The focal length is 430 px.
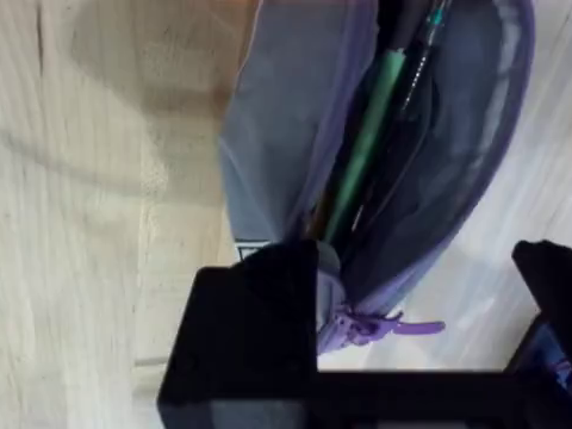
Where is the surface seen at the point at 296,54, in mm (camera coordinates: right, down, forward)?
(4, -66, 179)

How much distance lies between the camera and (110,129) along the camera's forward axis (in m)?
0.234

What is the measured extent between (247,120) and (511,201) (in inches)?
8.44

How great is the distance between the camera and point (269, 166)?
0.187 meters

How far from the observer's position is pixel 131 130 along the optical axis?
0.236 metres

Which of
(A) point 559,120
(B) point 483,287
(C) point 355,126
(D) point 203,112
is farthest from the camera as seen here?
(B) point 483,287

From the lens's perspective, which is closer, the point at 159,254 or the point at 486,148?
the point at 486,148

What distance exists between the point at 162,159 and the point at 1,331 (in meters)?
0.158

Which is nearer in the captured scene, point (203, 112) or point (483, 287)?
point (203, 112)

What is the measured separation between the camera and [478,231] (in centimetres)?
31.3

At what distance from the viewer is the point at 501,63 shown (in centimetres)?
16.2

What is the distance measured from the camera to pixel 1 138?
0.228 meters

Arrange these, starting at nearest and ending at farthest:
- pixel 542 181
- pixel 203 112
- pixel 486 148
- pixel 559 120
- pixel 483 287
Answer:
pixel 486 148, pixel 203 112, pixel 559 120, pixel 542 181, pixel 483 287

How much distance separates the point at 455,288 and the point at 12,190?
306 mm

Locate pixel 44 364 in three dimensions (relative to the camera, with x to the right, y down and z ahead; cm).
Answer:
(-16.3, 10.2, 30.6)

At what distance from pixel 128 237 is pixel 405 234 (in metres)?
0.165

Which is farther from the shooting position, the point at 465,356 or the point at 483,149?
the point at 465,356

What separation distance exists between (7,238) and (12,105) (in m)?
0.079

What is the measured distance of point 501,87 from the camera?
0.538ft

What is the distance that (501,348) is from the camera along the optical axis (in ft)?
1.274

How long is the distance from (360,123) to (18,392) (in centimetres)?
29.8

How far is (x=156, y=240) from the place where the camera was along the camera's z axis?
272 millimetres

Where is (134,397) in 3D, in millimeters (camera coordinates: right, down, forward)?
(-115, 139, 337)
